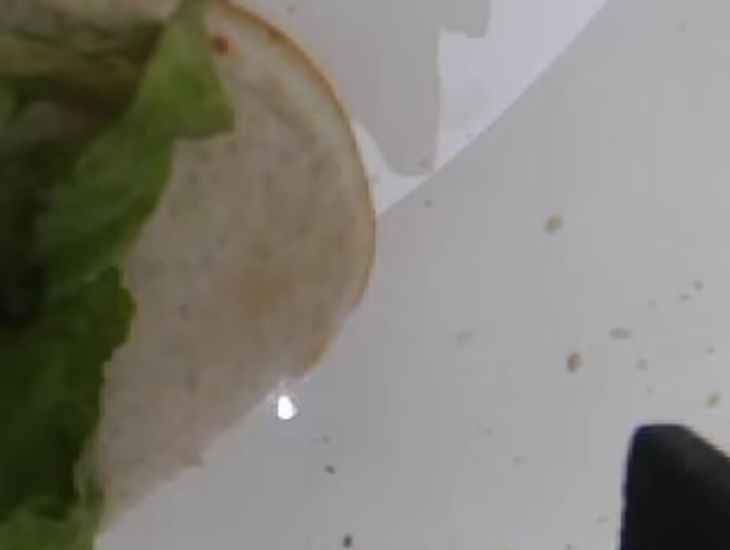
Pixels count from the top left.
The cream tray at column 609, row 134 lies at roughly 6.7 inches from the camera.
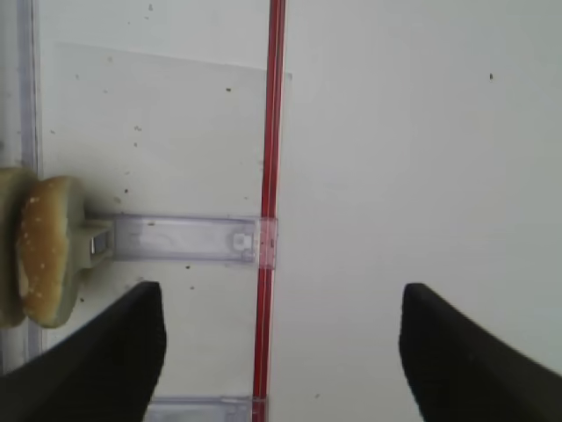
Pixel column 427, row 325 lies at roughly 3.9 inches from the camera.
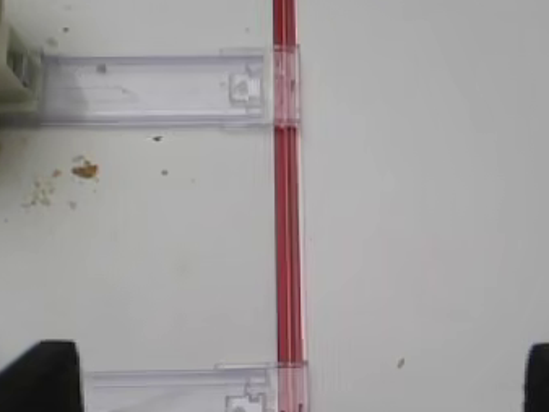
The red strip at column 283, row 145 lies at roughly 13.8 inches from the camera.
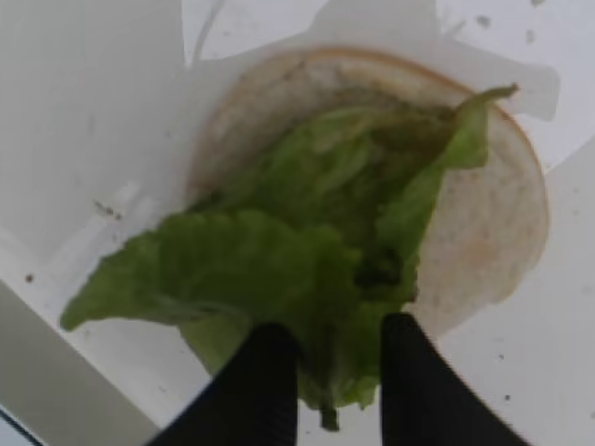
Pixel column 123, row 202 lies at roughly 6.9 inches from the camera.
